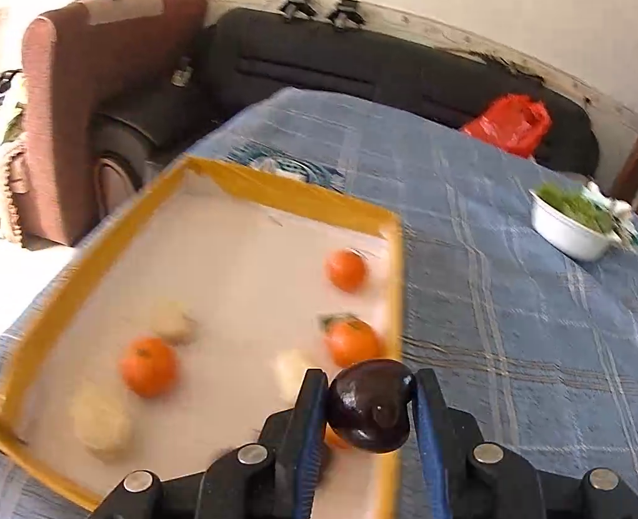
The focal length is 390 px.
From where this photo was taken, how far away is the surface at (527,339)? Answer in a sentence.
That's 0.33 metres.

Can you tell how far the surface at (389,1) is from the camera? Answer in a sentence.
It's 1.45 metres away.

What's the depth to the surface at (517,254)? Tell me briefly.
Estimated at 0.44 metres.

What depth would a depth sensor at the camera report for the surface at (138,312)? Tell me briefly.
Somewhere near 0.26 metres.

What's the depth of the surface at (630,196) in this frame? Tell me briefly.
Maybe 1.38 metres.

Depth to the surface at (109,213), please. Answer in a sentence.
It's roughly 1.38 metres from the lens.

